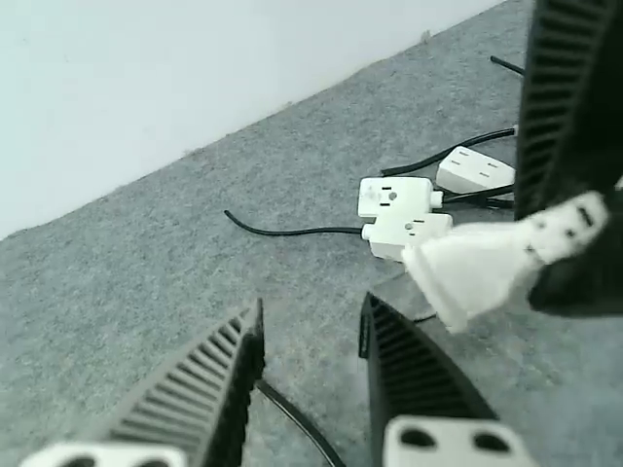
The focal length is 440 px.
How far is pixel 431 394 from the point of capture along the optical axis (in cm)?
8.7

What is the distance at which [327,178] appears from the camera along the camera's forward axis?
14.40 inches

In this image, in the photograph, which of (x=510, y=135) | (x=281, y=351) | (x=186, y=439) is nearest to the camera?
(x=186, y=439)

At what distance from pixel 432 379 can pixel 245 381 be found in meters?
0.042

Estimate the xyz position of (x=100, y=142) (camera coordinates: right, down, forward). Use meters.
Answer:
(-0.194, -0.085, 0.409)

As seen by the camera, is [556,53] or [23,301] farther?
[23,301]

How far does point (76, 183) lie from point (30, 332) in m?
0.156

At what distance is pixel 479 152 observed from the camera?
0.342 meters

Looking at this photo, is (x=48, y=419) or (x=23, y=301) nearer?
(x=48, y=419)

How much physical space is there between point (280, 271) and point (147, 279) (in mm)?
106

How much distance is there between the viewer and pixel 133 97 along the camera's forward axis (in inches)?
15.79

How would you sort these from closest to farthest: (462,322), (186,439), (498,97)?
(186,439)
(462,322)
(498,97)

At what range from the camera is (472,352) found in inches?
8.96

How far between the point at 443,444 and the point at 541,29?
0.079 m

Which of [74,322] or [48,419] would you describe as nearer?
[48,419]

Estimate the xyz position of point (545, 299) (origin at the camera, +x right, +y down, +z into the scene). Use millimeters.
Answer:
(49, 14, 92)

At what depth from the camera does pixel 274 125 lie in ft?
1.486

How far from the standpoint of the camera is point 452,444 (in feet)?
0.237

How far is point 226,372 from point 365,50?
458 mm

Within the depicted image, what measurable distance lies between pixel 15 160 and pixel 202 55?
0.621ft

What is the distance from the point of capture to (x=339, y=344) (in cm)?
25.0

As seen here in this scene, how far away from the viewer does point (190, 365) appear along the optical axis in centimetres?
9.5

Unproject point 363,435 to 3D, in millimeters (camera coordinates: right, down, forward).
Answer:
(26, 97, 212)
